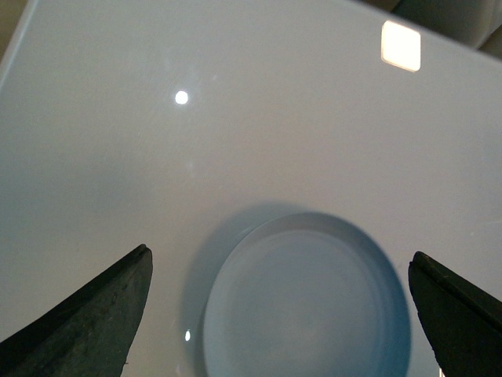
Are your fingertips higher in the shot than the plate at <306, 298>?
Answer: yes
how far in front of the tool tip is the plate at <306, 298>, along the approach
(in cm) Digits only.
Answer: 13.0
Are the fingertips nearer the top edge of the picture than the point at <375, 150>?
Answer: no
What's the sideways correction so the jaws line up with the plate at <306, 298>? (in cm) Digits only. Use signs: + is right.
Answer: +4.4
